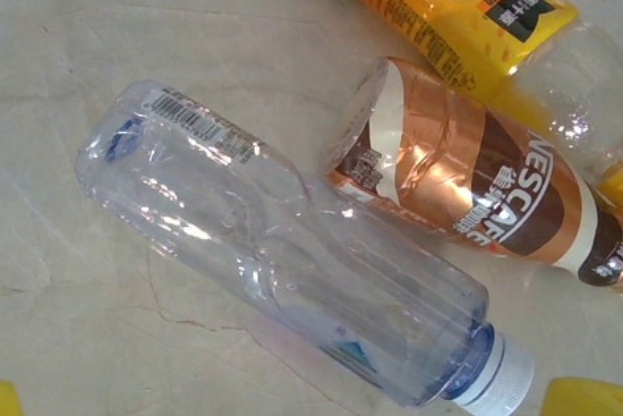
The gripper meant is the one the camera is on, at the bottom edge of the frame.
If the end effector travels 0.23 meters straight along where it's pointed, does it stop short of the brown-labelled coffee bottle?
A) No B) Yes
A
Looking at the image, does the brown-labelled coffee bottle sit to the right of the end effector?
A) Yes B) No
A
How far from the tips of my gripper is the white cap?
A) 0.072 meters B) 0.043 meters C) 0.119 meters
C
